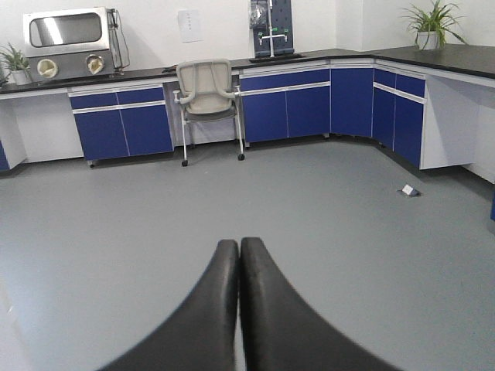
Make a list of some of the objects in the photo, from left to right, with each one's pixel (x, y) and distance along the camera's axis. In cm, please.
1. green potted plant: [14, 60]; 325.5 cm
2. silver microwave oven: [69, 43]; 313.3 cm
3. blue cabinet: [124, 122]; 323.2 cm
4. white paper sheet: [189, 21]; 362.9 cm
5. beige office chair: [206, 93]; 302.6 cm
6. blue cabinet: [295, 103]; 329.7 cm
7. blue cabinet: [352, 88]; 314.1 cm
8. blue cabinet: [398, 98]; 263.1 cm
9. green potted plant: [431, 27]; 279.8 cm

